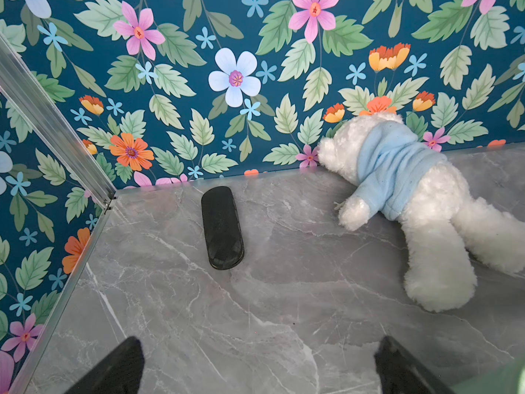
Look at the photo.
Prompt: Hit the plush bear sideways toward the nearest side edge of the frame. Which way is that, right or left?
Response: Right

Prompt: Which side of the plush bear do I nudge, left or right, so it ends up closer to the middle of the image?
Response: Right

